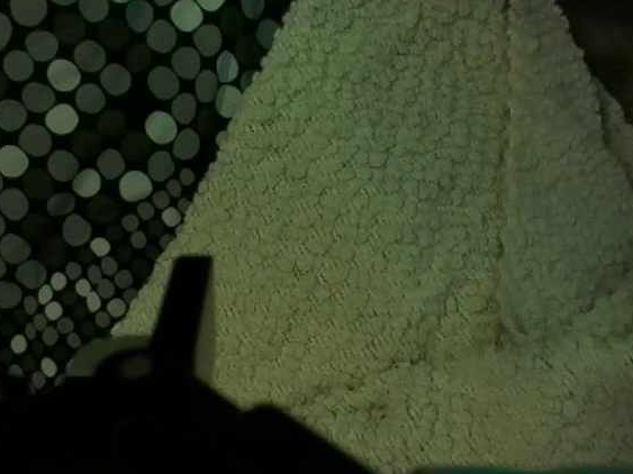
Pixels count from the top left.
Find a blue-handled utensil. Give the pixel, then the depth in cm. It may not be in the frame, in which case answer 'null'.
null
Can you see the fleece? True or false?
True.
